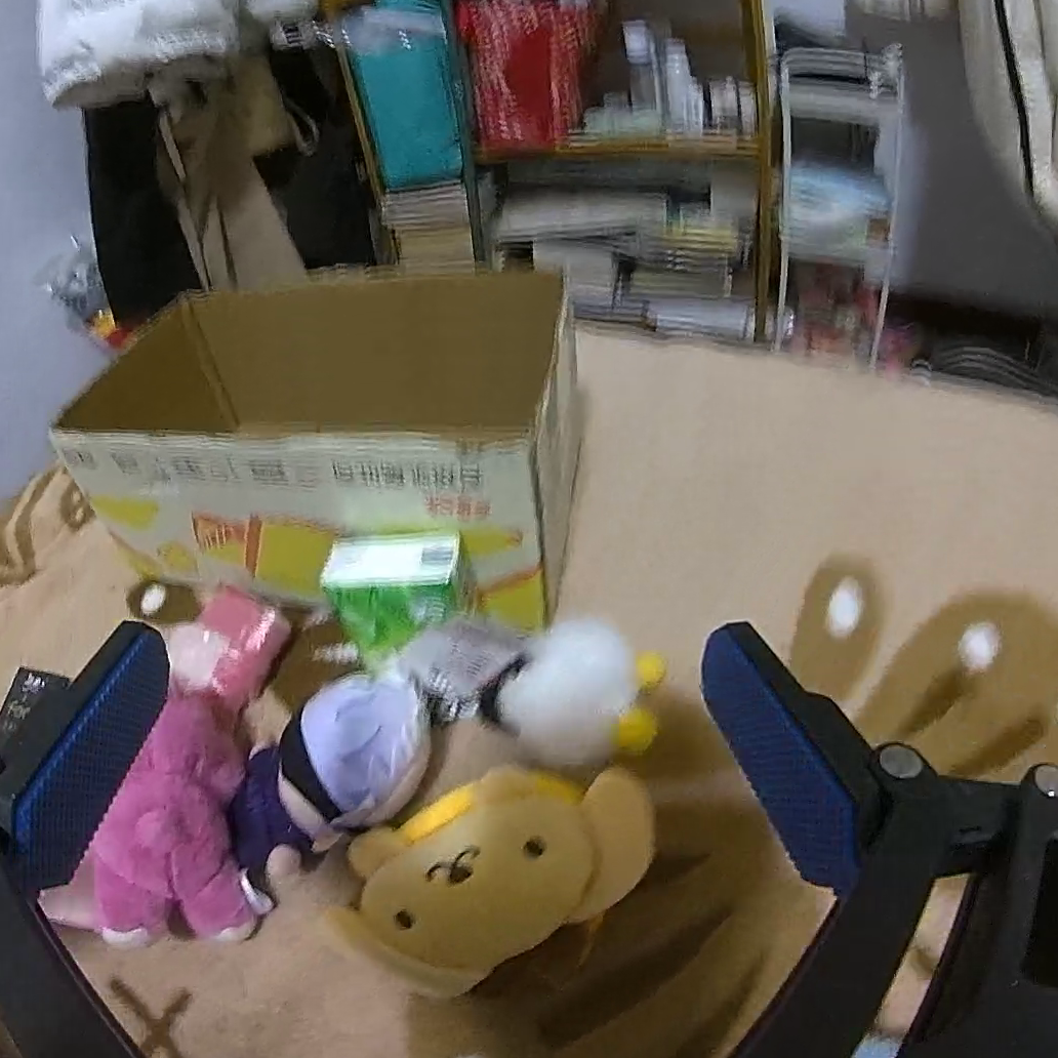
1. To push the lilac hat off the nearer of the photo's left and right edges, which side of it do I poke, left or right?
Right
2. Suppose a light puff of air blows the green tissue pack slightly toward the camera's left. Do the green tissue pack and the pink plush @ (x=178, y=811) end up further apart or closer together?
Closer together
3. Would a leftward swipe starting at the lilac hat, as seen by the camera, head toward the yellow bear plush @ (x=501, y=872)?
No
4. To approach the pink plush @ (x=178, y=811) from the side away from the white pompom, do I come in from the right or left, in the camera view?
Left
5. If you spun the picture half a turn, which of the yellow bear plush @ (x=501, y=872) or the green tissue pack would sit lower in the frame?
The green tissue pack
